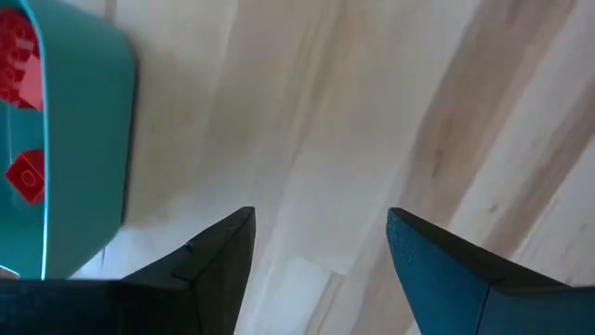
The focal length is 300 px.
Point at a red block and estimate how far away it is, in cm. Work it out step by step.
Pixel: (23, 173)
Edges: (24, 152), (25, 199)
Apparent span = √((25 - 24)² + (199 - 152)²) = 47 px
Physical span ≈ 3.8 cm
Depth = focal length · physical span / apparent span = 300 · 3.8 / 47 = 24.3 cm
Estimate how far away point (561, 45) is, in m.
0.158
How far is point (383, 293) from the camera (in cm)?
21.6
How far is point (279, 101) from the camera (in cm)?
19.9
